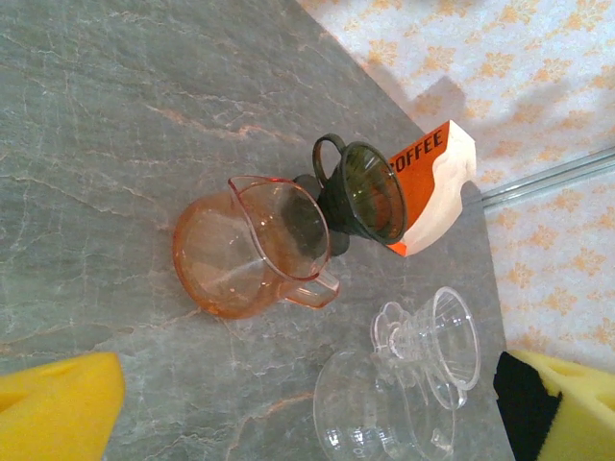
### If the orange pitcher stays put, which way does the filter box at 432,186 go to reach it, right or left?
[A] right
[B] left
[B] left

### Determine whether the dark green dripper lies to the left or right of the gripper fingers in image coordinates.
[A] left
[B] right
[B] right

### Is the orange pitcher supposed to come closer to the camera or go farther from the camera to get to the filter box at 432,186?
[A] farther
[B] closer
[A] farther

